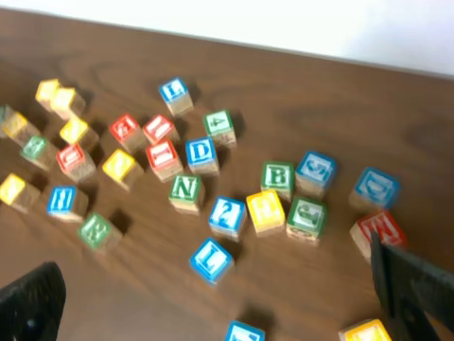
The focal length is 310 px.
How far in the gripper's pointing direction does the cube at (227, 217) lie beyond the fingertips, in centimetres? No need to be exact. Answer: Around 18 centimetres to go.
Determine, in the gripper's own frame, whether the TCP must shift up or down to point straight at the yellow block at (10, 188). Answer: The gripper should go down.
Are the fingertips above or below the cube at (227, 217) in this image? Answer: The fingertips appear below the cube at (227, 217) in the image.
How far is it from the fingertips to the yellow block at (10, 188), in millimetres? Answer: Distance is 364 millimetres.
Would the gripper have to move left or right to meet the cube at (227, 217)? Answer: Right, judging by the image.
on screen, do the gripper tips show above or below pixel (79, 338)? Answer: In the picture, the gripper tips are above pixel (79, 338).
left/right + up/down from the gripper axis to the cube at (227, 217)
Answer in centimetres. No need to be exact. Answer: It's 2 centimetres right and 10 centimetres down.
